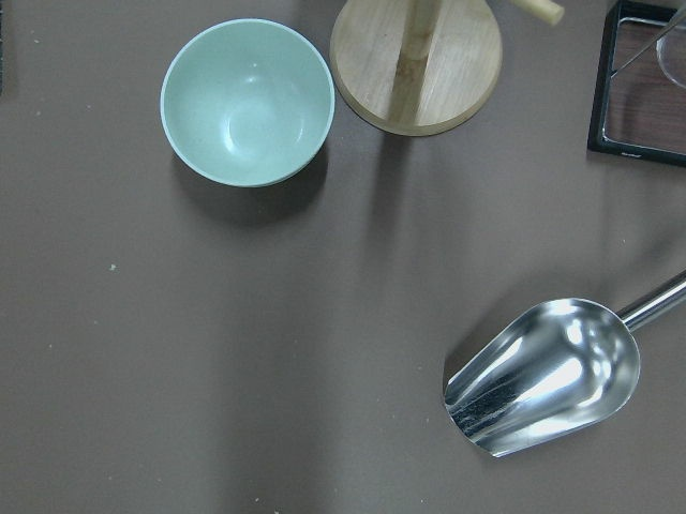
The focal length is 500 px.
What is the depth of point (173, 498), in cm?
40.5
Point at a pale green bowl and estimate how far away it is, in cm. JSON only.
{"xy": [247, 99], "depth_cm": 42.8}
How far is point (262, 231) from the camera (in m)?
0.426
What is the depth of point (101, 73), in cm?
44.4
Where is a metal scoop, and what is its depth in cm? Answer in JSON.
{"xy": [558, 372], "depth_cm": 39.1}
